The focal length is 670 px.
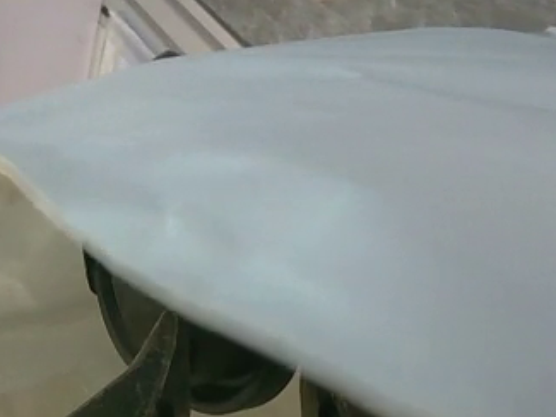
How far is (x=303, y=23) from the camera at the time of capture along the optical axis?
16.11 inches

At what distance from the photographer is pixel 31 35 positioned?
23.38 inches

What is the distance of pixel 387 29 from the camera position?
0.36 meters

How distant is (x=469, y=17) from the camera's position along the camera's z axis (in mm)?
321

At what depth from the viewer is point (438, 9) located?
33.4 centimetres
